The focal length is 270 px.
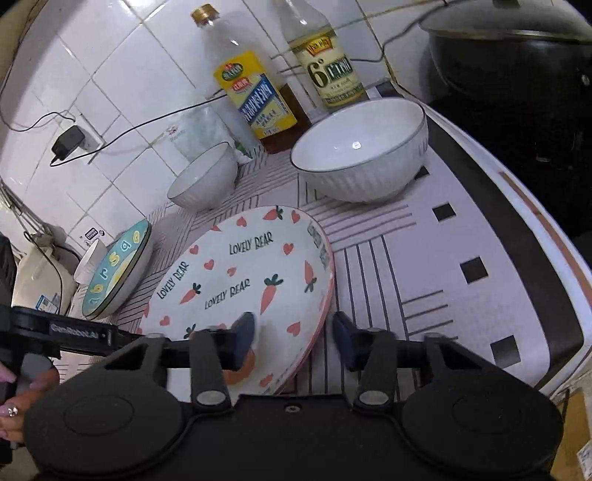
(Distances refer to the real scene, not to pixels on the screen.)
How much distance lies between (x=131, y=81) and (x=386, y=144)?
0.45 m

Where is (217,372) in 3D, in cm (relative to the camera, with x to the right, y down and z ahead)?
(-2.0, 3.1, 6.7)

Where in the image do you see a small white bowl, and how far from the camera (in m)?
[203,177], 0.331 m

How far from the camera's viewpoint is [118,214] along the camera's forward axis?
0.58 m

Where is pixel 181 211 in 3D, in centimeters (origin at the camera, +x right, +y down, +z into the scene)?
(-20.1, -8.2, 47.2)

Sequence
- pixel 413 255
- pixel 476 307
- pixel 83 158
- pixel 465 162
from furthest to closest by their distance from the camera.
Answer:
pixel 83 158, pixel 465 162, pixel 413 255, pixel 476 307

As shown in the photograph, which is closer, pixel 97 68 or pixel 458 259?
pixel 458 259

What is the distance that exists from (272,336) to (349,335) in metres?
0.10

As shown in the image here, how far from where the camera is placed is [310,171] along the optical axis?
0.635 feet

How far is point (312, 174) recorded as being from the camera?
19.5cm

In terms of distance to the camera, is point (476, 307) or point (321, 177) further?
point (321, 177)

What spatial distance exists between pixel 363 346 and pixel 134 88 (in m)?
0.53

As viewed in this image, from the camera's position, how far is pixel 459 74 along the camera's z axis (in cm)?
20.9

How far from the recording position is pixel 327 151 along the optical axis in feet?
0.81

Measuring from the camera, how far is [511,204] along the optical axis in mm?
152

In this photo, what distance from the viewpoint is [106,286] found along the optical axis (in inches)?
16.81

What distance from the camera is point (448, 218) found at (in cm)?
17.7

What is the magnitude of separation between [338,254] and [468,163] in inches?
5.67

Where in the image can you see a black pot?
(518, 62)

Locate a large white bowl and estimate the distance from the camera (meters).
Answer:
[359,151], 0.247 meters
